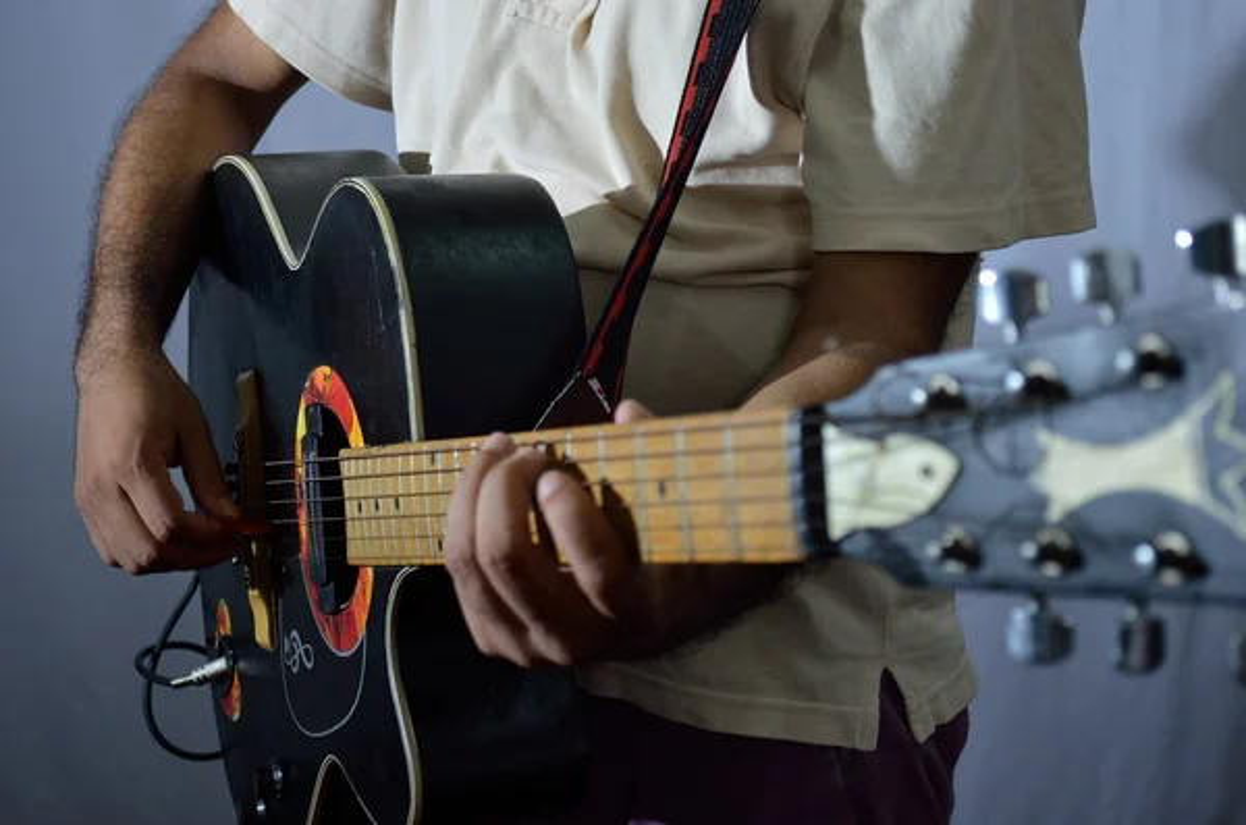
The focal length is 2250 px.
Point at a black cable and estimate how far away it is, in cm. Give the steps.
Position in the image: (165, 680)
Opposite edges: (171, 753), (192, 576)
Size in pixels = sqrt((192 - 171)^2 + (753 - 576)^2) = 178 px
Actual size: about 11.7 cm
Distance = focal length * actual size / size in pixels = 2250 * 11.7 / 178 = 147.9 cm
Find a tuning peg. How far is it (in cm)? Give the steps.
Position in the image: (1105, 281)
Opposite edges: (1070, 279), (1141, 283)
Size in pixels = sqrt((1141 - 1070)^2 + (283 - 279)^2) = 71 px
Actual size: about 2.4 cm
Distance = focal length * actual size / size in pixels = 2250 * 2.4 / 71 = 76.1 cm
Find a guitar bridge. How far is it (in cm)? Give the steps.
Position in the image: (254, 508)
Opposite edges: (244, 373), (264, 649)
Size in pixels = sqrt((264 - 244)^2 + (649 - 373)^2) = 277 px
Actual size: about 15.8 cm
Distance = focal length * actual size / size in pixels = 2250 * 15.8 / 277 = 128.3 cm
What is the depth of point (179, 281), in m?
1.40
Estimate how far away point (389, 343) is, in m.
1.07
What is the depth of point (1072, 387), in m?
0.76
